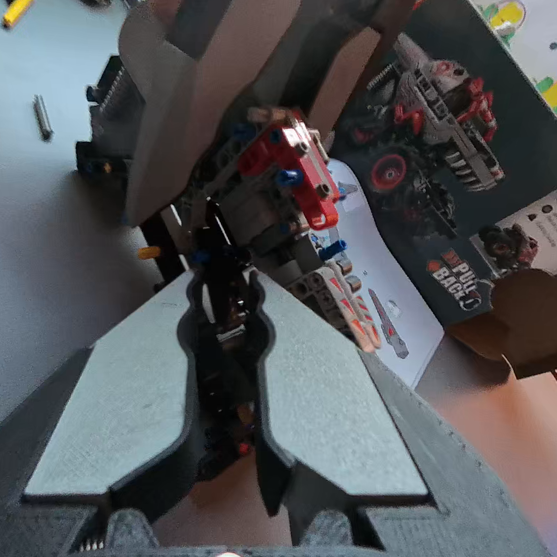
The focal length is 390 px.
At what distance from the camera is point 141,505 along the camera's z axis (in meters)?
0.06

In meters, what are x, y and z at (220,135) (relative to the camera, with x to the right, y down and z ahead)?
(-0.023, -0.052, 0.146)

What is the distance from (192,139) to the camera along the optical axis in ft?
0.42

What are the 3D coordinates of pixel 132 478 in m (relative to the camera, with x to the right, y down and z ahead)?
(-0.025, 0.034, 0.060)

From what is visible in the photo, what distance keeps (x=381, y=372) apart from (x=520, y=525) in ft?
0.12

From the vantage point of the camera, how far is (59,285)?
5.87 inches

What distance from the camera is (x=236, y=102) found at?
0.14 meters

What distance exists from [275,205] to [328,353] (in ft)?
0.23

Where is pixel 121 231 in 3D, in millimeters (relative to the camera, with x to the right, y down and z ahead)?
(-78, -22, 184)

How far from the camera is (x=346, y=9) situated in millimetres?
156

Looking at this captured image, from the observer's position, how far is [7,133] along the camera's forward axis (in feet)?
0.55

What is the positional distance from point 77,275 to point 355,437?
134 mm

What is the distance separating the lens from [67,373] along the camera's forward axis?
0.262 feet

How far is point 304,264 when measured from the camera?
152 mm

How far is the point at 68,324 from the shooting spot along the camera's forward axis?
144mm
